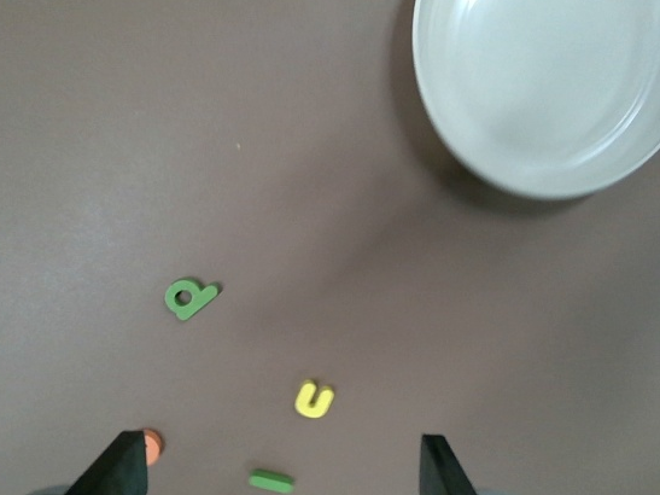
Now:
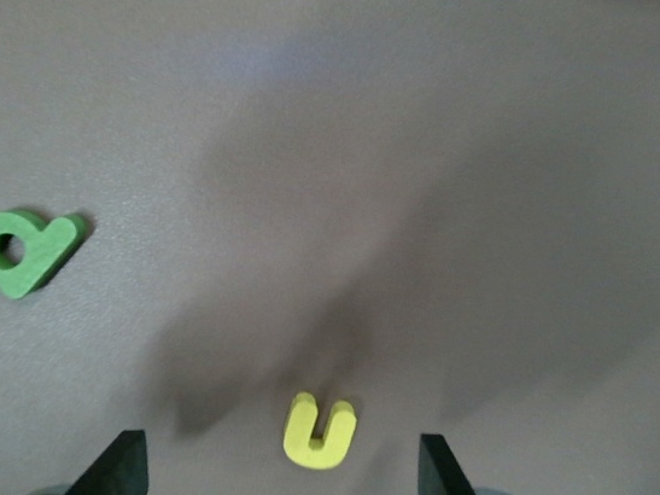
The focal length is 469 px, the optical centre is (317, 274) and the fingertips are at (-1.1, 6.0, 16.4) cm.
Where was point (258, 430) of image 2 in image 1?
[283, 396]
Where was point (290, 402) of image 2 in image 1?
[301, 383]
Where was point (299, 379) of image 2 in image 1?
[308, 373]
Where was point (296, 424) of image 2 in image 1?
[303, 394]
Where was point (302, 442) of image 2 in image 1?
[304, 403]
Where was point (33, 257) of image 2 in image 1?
[194, 302]
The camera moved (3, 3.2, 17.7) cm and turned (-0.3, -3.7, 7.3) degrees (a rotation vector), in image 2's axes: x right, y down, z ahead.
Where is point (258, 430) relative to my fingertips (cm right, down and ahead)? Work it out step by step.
Same point in image 1: (283, 396)
Lens distortion: small
With the camera's turn undone = (283, 396) rotated by (0.3, 3.7, -7.3) degrees = (329, 395)
Parallax in x = 329 - 258 = 71 px
Pixels from centre = 329 - 317 = 12 px
Depth = (focal length * move right - pixels from centre * move ahead) / parallax = (469 * 3 - 12 * 17.7) / 71 = (1407 - 212.4) / 71 = 1194.6 / 71 = 16.8 cm
Right of the camera = (x - centre x) * depth / focal length = (258 - 317) * 16.8 / 469 = -2.1 cm
Down from the camera = (y - centre y) * depth / focal length = (430 - 274) * 16.8 / 469 = 5.6 cm
From the fingertips = (right, down, depth) - fingertips = (-2.1, 5.6, 16.8) - (-1.1, 6.0, 16.4) = (-1.0, -0.4, 0.4) cm
Between the fingers? maybe
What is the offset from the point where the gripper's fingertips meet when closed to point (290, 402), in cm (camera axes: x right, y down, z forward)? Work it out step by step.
Same point in image 1: (301, 383)
Lens distortion: small
With the camera's turn undone = (301, 383) rotated by (0.3, 3.7, -7.3) degrees = (345, 380)
Parallax in x = 345 - 290 = 55 px
Pixels from centre = 345 - 317 = 28 px
Depth = (focal length * move right - pixels from centre * move ahead) / parallax = (469 * 3 - 28 * 17.7) / 55 = (1407 - 495.6) / 55 = 911.4 / 55 = 16.6 cm
Right of the camera = (x - centre x) * depth / focal length = (290 - 317) * 16.6 / 469 = -1.0 cm
Down from the camera = (y - centre y) * depth / focal length = (402 - 274) * 16.6 / 469 = 4.5 cm
From the fingertips = (right, down, depth) - fingertips = (-1.0, 4.5, 16.6) - (-1.1, 6.0, 16.4) = (0.1, -1.5, 0.2) cm
Between the fingers? maybe
